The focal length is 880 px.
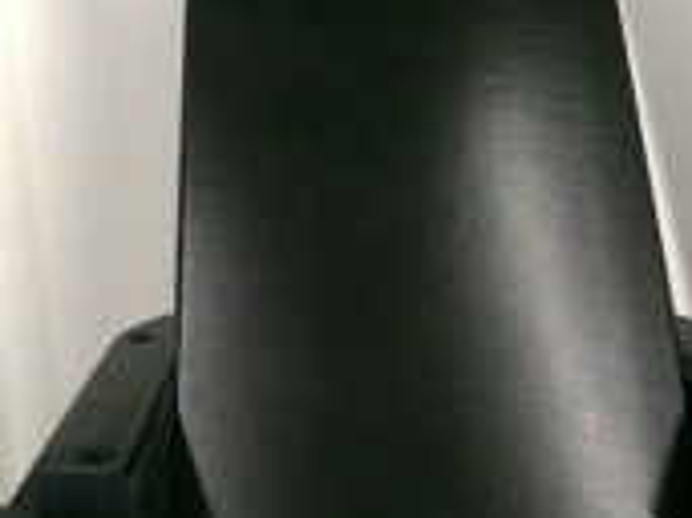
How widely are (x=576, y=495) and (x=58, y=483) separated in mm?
45

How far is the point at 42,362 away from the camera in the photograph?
18.9cm

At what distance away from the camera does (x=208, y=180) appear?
0.091 metres

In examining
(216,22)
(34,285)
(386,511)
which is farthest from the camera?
(34,285)

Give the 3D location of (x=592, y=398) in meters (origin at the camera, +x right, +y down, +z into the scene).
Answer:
(0.023, 0.013, 0.083)

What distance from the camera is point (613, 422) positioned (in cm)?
8.2

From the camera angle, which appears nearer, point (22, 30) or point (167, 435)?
point (167, 435)

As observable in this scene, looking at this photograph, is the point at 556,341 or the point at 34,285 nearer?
the point at 556,341

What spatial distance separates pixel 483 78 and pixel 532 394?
0.035m

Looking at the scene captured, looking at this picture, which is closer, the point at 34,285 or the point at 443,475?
the point at 443,475

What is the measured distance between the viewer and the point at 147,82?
205 millimetres

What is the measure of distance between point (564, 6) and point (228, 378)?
0.056 metres

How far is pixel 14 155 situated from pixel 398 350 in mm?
141

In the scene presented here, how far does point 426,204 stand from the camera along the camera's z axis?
0.297 ft

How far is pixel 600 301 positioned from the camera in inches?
3.43

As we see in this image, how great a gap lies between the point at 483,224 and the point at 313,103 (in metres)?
0.022

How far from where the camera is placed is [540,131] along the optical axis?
0.095 m

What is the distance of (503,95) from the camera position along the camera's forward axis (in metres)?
0.096

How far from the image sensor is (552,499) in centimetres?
7.9

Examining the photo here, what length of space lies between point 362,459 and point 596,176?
39mm

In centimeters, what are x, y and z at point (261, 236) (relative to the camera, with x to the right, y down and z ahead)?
(-0.9, -0.2, 8.9)

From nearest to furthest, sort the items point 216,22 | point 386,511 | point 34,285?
point 386,511
point 216,22
point 34,285

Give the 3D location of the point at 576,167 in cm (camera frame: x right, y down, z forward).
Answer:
(2.4, -0.9, 9.3)
